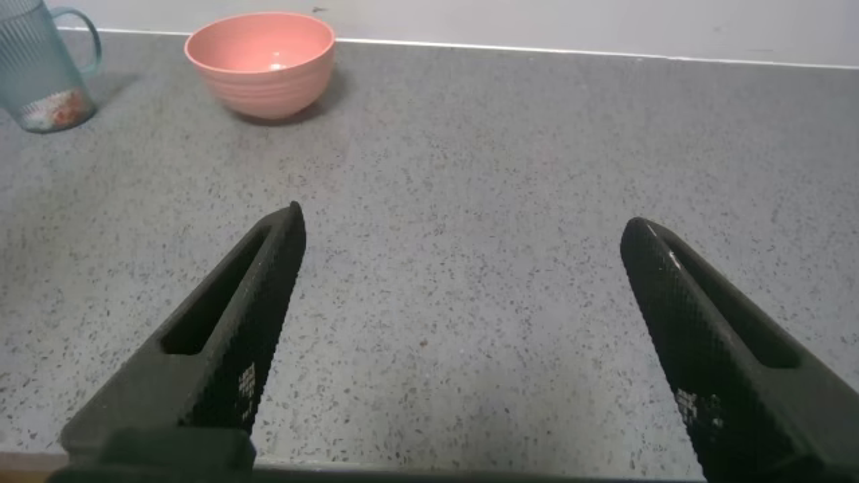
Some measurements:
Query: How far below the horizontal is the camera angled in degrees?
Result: 47 deg
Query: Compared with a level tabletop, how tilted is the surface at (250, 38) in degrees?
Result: 68 deg
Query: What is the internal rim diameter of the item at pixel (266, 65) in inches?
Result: 5.3 inches
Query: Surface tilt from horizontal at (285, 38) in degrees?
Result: 62 deg
